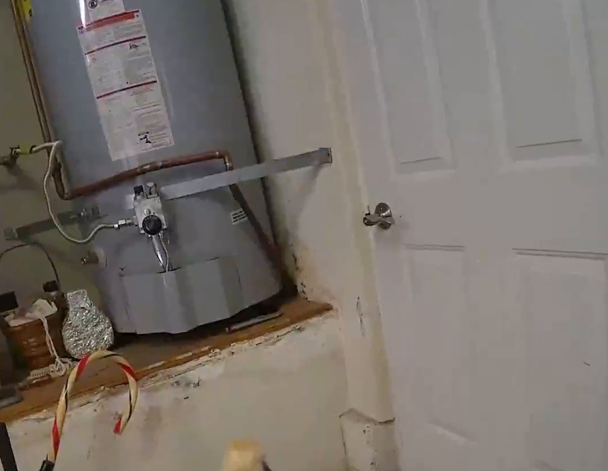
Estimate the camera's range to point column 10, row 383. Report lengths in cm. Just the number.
147.4
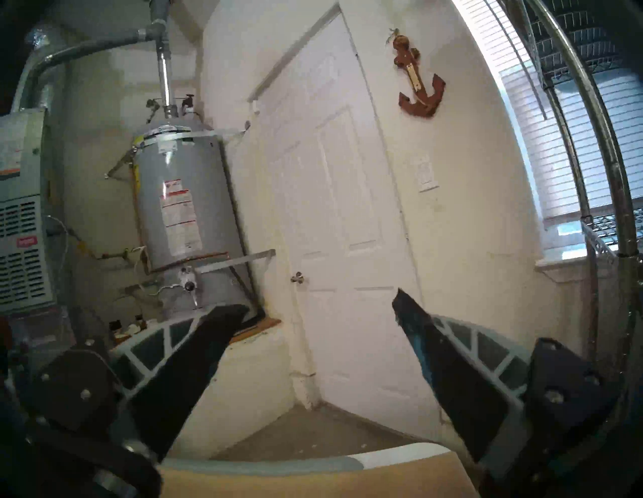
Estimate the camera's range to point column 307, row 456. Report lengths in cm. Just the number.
110.3
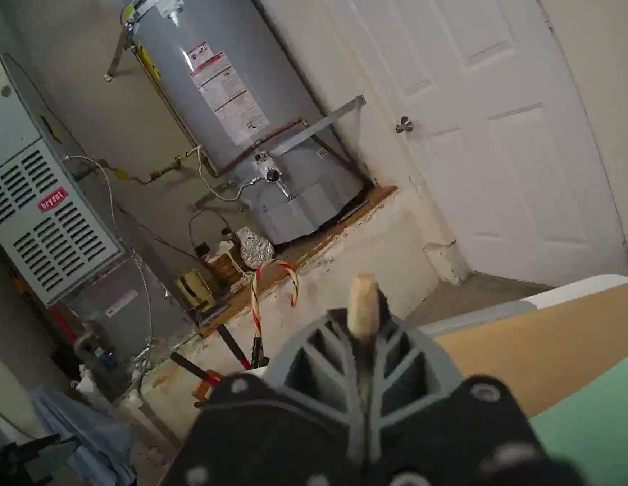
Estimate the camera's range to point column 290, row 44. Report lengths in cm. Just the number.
171.8
